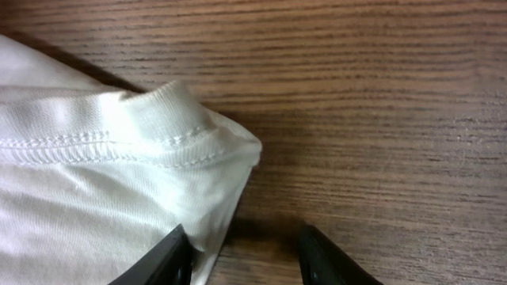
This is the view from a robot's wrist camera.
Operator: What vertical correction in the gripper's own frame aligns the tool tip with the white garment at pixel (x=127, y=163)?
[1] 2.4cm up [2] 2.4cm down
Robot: 1
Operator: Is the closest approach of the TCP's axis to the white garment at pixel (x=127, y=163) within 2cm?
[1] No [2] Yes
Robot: 1
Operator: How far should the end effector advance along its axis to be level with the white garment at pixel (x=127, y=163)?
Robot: 1.1cm
